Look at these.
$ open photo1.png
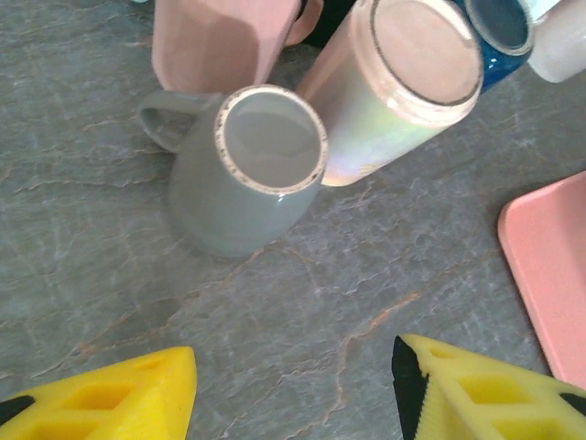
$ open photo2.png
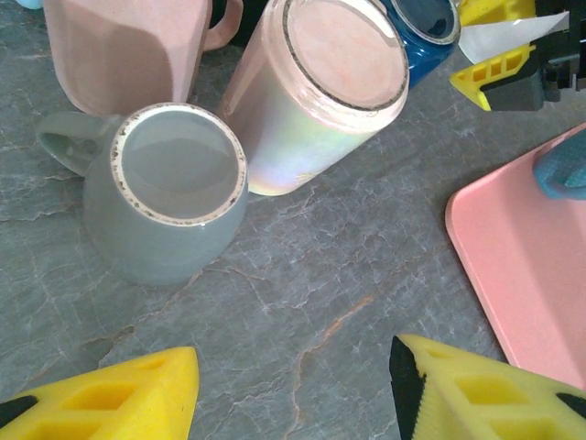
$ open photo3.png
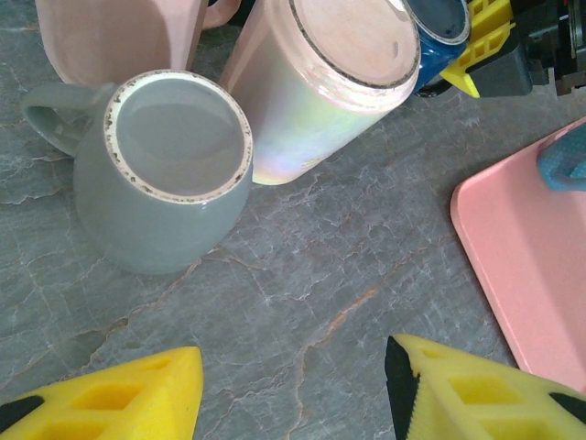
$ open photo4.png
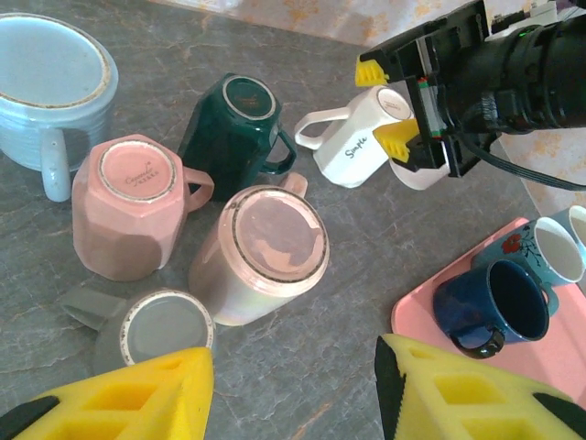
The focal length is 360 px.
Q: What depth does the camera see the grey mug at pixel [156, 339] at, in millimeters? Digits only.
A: 204
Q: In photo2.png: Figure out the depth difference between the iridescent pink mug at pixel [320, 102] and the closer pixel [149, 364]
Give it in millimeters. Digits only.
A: 84
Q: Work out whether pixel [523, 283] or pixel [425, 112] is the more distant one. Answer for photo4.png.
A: pixel [523, 283]
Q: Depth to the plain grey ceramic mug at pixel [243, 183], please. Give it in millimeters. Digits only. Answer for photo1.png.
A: 149
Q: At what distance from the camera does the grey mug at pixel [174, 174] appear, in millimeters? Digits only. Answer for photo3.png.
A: 124
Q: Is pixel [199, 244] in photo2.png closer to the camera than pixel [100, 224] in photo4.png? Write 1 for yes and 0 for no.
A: 1
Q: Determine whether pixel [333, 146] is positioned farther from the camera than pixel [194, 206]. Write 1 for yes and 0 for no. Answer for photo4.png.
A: 1
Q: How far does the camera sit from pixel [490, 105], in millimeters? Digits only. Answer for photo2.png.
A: 273
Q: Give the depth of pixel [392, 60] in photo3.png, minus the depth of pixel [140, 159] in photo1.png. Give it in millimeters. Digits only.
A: -72
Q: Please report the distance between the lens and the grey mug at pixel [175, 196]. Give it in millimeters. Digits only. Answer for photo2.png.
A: 138
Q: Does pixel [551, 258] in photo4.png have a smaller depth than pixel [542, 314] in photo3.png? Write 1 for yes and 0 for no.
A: 0
